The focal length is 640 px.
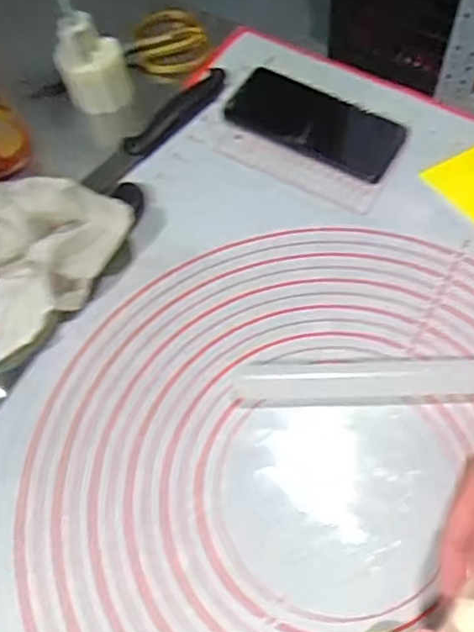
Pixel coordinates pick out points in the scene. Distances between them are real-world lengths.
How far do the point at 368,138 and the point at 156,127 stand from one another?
19.4 cm

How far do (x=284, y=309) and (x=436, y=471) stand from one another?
0.175 meters

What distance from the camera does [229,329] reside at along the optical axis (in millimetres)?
513

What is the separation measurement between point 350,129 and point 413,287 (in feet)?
0.564

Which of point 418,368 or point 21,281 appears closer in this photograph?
point 418,368

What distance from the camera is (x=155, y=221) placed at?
0.566 m

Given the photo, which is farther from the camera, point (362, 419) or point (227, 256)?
point (227, 256)

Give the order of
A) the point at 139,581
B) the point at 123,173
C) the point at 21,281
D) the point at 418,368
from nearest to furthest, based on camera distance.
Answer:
the point at 139,581 → the point at 418,368 → the point at 21,281 → the point at 123,173

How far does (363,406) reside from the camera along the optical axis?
18.63 inches

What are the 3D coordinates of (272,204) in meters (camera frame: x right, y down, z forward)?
(0.032, -0.098, 0.570)

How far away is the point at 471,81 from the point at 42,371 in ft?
4.306

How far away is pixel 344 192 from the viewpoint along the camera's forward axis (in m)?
0.570

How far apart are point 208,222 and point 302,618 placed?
1.072 ft

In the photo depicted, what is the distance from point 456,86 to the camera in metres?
1.470

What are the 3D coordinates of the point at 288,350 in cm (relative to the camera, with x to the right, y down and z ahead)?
(4.1, 2.7, 50.0)

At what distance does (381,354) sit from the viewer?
0.490 metres

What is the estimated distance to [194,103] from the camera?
2.023ft

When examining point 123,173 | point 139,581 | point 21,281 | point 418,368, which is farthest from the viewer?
point 123,173

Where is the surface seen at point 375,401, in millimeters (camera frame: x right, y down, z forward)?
(105, 64, 472)

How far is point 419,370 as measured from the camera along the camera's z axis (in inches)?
18.48

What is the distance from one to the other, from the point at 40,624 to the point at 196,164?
0.394 meters

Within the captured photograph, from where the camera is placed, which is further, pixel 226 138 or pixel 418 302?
pixel 226 138

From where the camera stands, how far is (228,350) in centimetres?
50.6
